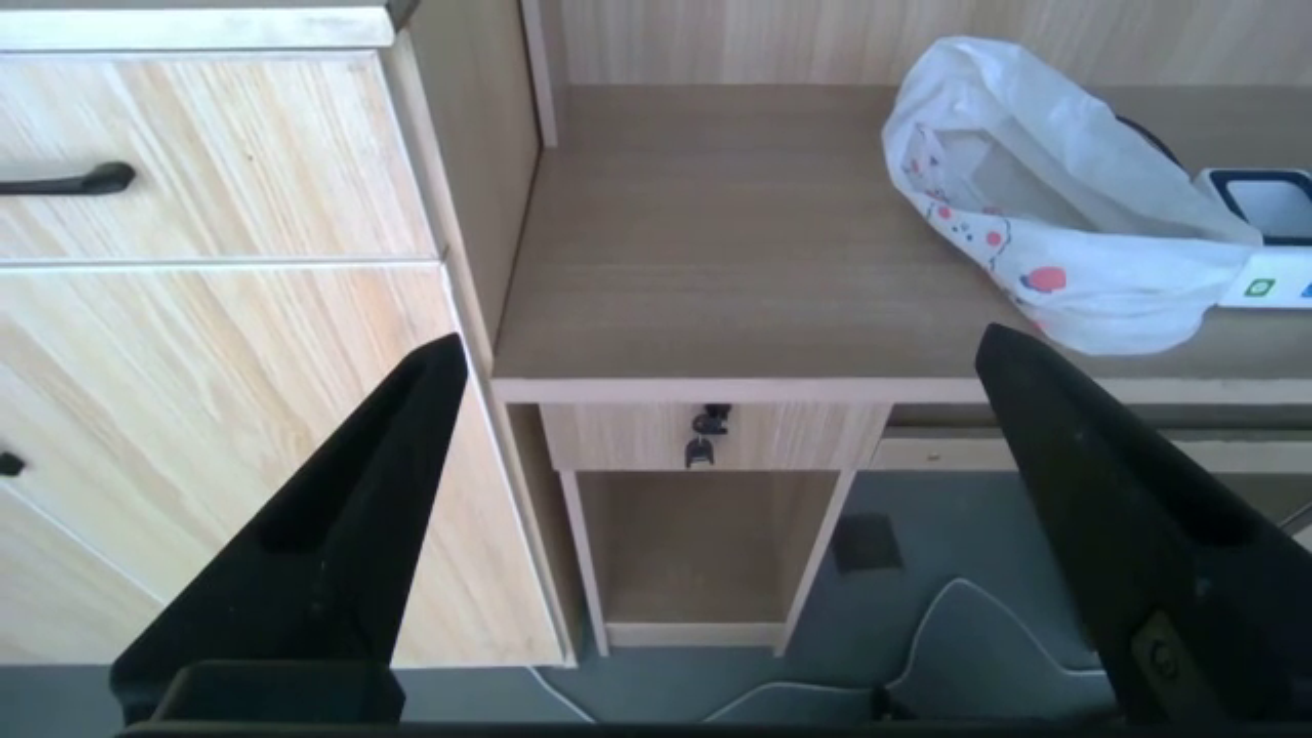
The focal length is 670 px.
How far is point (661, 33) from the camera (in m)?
0.721
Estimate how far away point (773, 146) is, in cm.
68.3
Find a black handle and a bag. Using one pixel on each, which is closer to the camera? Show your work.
Black handle: at (107, 181), depth ≈ 34.9 cm
Bag: at (1032, 177), depth ≈ 62.9 cm
Comparison: 34.9 < 62.9
Answer: black handle
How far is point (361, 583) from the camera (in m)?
0.088
